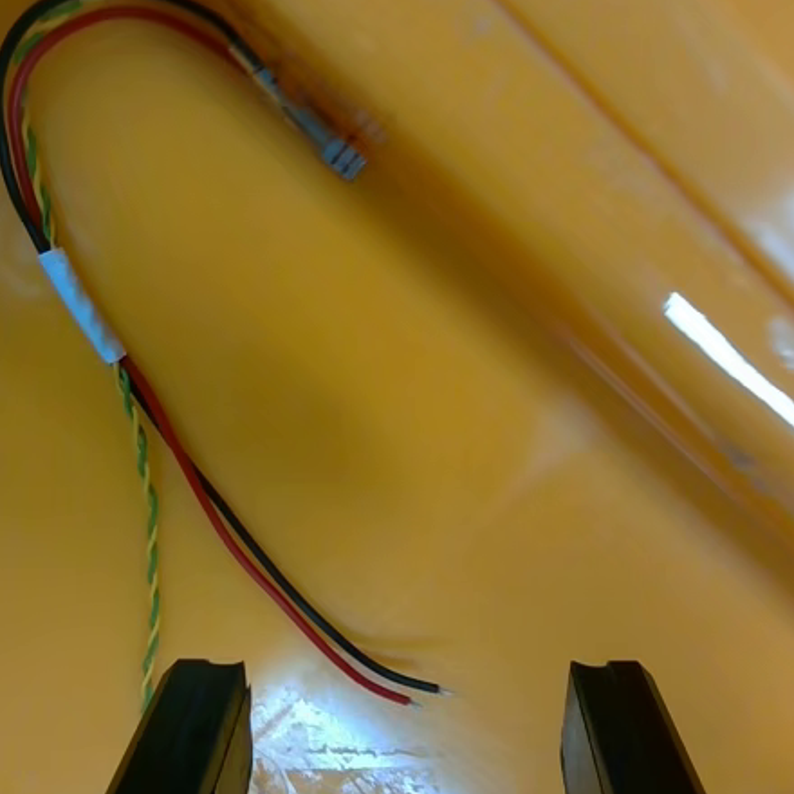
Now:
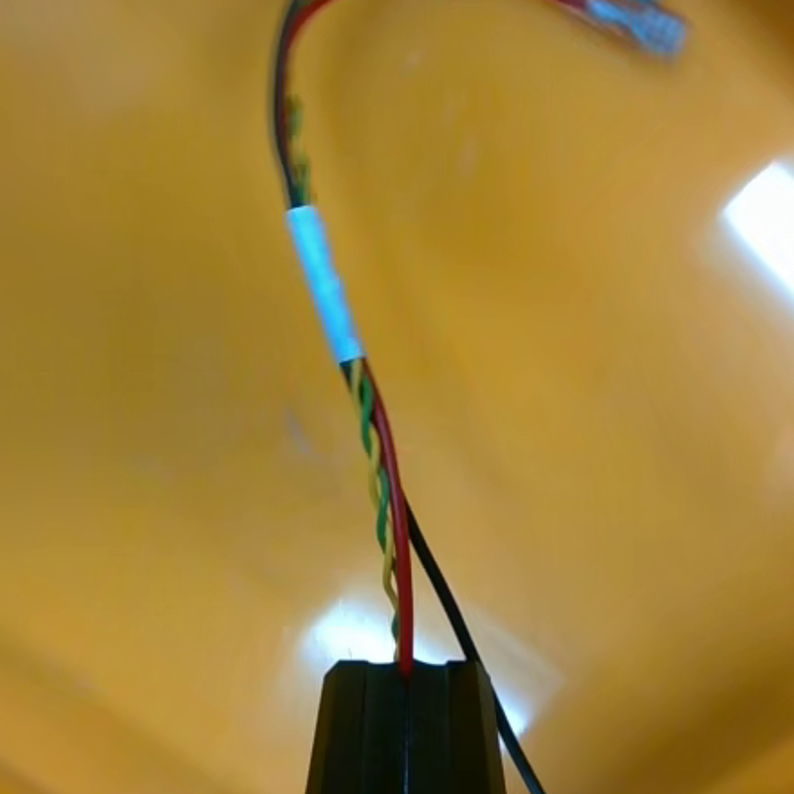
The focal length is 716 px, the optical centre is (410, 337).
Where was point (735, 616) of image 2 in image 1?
out of view
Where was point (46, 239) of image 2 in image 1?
[34, 645]
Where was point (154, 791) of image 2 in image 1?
out of view
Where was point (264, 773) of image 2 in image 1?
out of view
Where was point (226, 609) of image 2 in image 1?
out of view
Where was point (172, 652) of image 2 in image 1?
out of view
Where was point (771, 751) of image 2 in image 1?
out of view
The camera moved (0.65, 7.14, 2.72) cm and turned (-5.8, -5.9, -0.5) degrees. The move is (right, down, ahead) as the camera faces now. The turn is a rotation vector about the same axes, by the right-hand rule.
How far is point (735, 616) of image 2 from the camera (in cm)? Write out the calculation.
In image 1: out of view, so can't triangulate
Depth ≈ 16.1 cm
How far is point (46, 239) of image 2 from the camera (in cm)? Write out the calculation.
In image 1: (34, 645)
Lens distortion: small
Corrected for the turn = (34, 645) rotated by (5.8, 5.9, 0.5) degrees = (133, 548)
Disparity in y = 548 − 239 = 309 px
Pixels from centre = 548 − 337 = 211 px
Depth = (focal length × move down − pixels from centre × move ahead) / disparity = (716 × 7.14 − 211 × 2.72) / 309 = (5112.24 − 573.92) / 309 = 4538.32 / 309 = 14.7 cm
